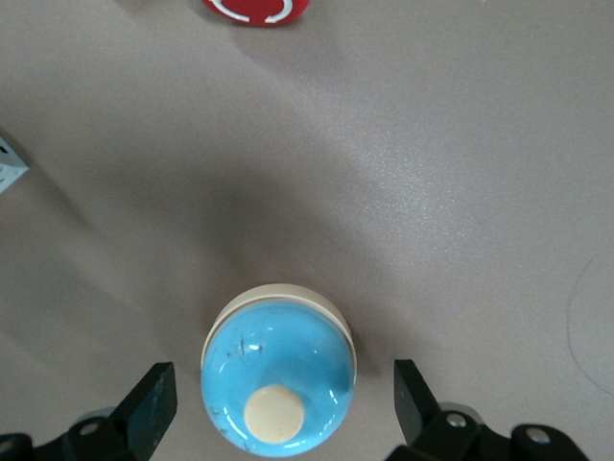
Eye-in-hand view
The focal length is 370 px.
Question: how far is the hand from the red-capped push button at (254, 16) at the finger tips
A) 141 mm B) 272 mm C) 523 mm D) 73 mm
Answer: A

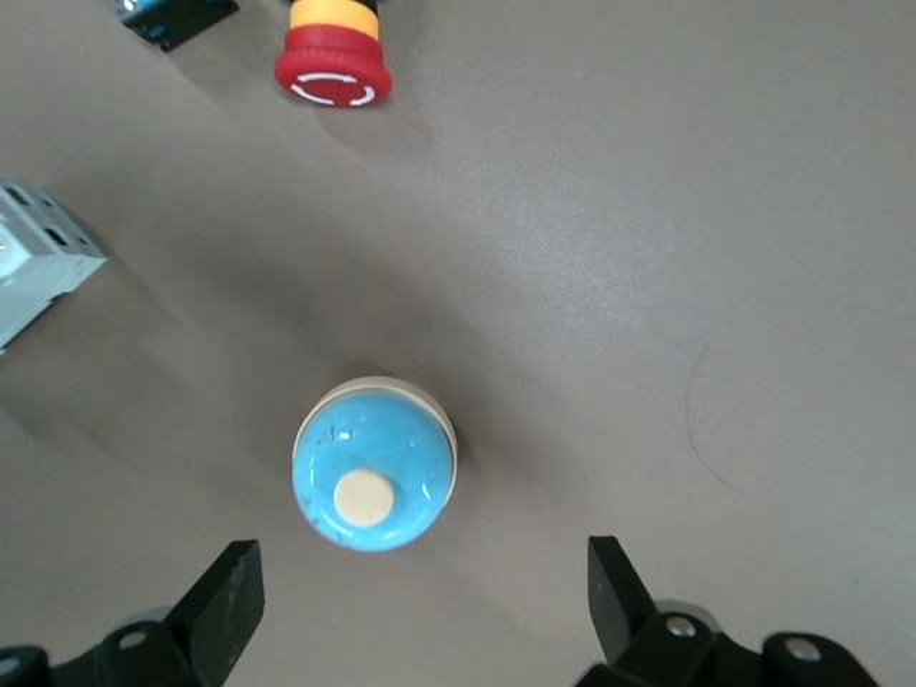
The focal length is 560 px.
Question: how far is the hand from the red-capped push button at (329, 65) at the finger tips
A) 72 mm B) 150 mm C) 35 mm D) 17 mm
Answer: B

